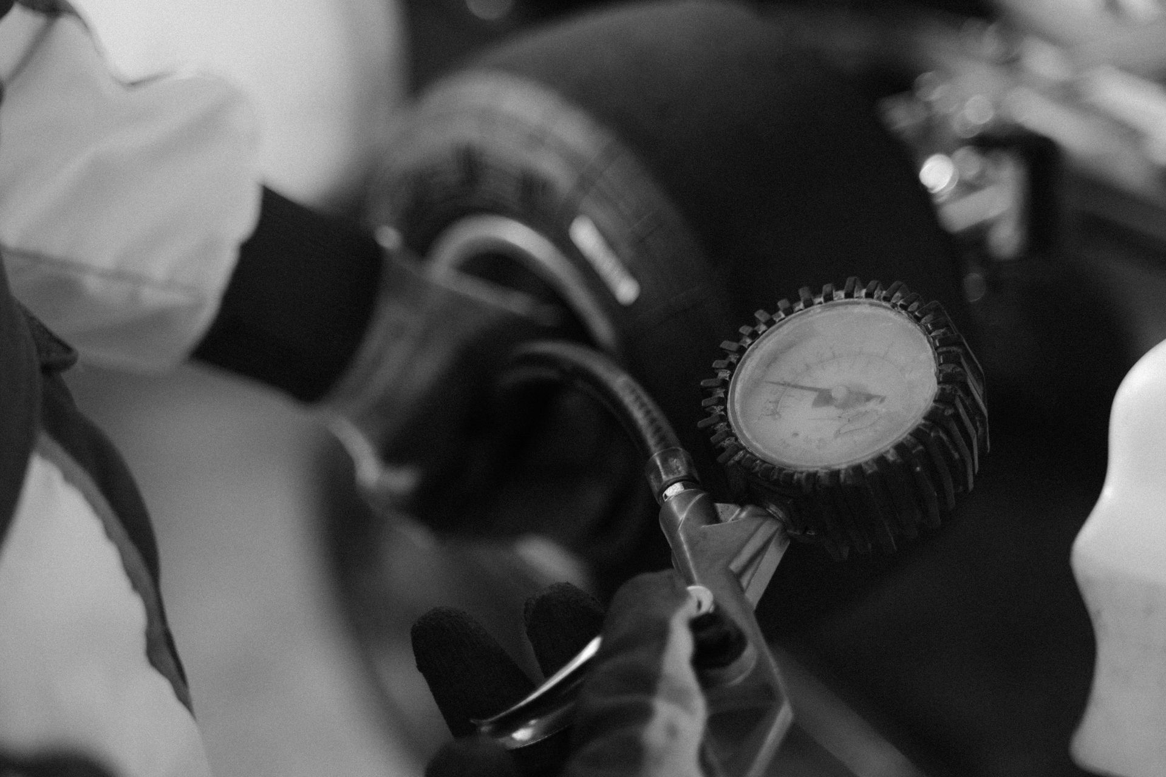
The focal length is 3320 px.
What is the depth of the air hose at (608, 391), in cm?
105.9
